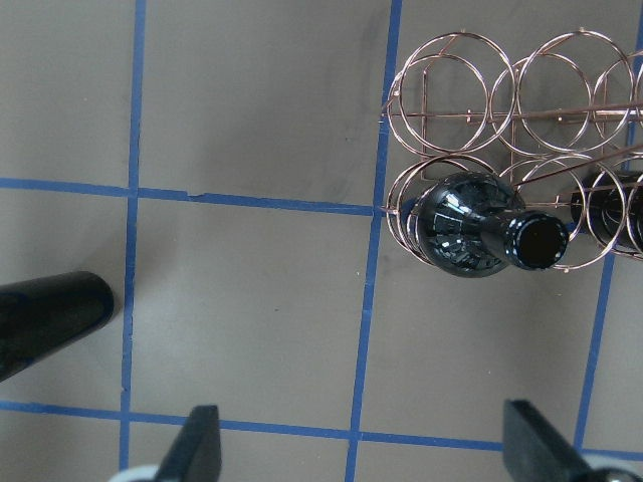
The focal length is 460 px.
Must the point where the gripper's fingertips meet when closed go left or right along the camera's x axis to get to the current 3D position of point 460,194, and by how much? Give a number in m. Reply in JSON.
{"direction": "right", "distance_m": 0.074}

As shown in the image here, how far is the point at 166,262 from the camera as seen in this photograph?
1.553ft

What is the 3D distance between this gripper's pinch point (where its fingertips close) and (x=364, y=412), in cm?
35.5

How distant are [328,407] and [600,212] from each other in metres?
0.323

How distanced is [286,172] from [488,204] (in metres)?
0.232

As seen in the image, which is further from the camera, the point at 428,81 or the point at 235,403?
the point at 235,403

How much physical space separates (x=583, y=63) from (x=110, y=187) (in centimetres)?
47.9

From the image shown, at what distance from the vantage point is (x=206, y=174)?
1.514 feet

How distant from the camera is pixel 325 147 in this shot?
457 millimetres

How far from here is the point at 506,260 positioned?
227 mm

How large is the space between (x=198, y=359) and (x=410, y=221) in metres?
0.283

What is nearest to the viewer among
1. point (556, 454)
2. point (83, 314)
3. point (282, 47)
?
point (556, 454)

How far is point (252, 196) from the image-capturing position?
464 mm

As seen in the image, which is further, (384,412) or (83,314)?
(384,412)

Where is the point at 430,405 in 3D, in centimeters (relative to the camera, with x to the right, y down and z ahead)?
(10.9, 17.7, 49.0)

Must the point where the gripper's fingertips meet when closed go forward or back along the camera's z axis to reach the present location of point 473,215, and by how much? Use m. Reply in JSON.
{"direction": "forward", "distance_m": 0.120}

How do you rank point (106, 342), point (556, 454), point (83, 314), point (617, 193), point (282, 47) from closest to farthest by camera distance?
point (556, 454) < point (617, 193) < point (83, 314) < point (282, 47) < point (106, 342)

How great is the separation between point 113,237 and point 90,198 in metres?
0.044

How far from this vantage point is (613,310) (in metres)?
0.475

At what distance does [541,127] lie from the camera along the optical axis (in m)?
0.455

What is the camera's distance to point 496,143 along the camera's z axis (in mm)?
457

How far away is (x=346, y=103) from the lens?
0.452 meters

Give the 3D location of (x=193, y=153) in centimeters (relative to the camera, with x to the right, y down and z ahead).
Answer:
(-13.2, -8.4, 45.9)

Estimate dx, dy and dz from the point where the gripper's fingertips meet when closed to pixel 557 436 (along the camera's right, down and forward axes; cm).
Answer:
(4.9, -0.8, -3.9)

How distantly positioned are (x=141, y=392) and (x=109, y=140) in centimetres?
26.3

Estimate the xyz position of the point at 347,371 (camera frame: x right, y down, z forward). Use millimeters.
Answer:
(21, 139, 486)

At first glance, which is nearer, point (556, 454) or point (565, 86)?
point (556, 454)
